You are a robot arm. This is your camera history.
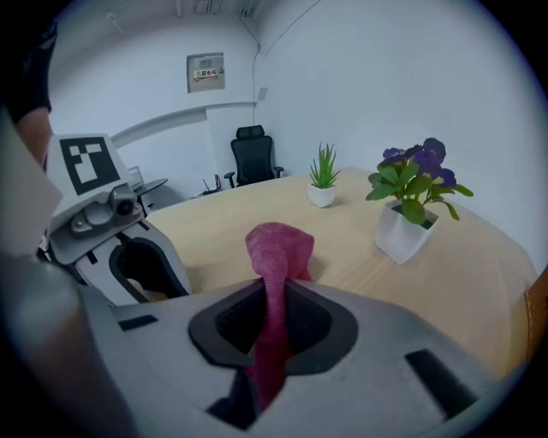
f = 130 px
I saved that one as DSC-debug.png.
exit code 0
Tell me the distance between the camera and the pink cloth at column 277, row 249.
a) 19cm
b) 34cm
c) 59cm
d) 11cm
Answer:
d)
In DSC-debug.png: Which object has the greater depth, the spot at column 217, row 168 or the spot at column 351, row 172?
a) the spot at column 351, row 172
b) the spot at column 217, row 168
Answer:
b)
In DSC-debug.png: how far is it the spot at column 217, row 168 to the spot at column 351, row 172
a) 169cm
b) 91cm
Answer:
a)
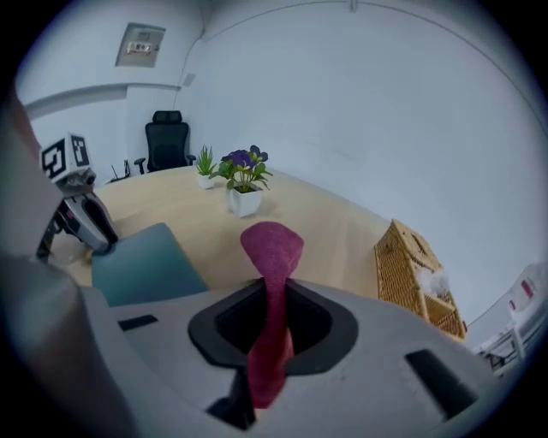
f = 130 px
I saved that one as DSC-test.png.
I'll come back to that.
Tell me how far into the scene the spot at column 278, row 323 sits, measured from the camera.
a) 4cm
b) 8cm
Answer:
b)
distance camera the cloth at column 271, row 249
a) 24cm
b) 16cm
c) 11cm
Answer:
c)
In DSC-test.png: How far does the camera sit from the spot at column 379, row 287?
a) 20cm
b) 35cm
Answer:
a)
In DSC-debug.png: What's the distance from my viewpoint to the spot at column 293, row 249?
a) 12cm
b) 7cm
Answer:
a)
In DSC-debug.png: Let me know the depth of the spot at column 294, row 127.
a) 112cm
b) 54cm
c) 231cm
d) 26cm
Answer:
a)
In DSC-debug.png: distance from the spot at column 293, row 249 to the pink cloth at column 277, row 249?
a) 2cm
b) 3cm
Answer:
a)
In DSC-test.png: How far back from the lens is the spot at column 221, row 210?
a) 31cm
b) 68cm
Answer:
a)
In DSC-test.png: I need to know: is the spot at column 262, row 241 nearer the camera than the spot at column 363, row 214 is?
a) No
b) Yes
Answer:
b)
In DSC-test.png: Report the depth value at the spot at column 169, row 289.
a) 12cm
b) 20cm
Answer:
a)
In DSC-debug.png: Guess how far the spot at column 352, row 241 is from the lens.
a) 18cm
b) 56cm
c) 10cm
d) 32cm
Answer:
a)
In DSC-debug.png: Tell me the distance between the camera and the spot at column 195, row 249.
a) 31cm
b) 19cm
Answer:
b)
